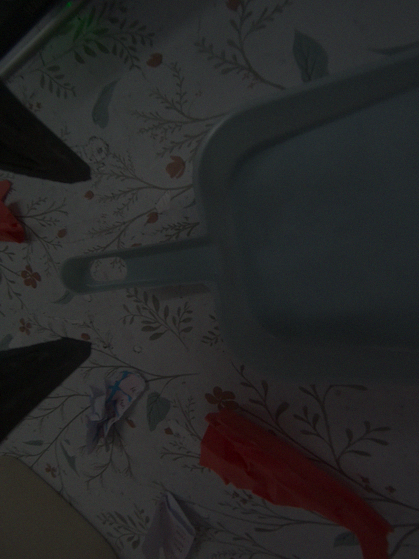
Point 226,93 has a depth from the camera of 11.1 cm.
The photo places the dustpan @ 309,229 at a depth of 11.3 cm.
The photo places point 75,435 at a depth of 21.1 cm.
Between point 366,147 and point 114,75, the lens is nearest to point 366,147.
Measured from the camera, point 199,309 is 14.4 cm away.
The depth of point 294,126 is 10.5 cm.
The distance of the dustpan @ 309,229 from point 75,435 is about 24.0 cm.
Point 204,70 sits 11.2 cm from the camera.
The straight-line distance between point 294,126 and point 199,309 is 10.7 cm.
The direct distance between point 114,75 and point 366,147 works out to 13.5 cm.
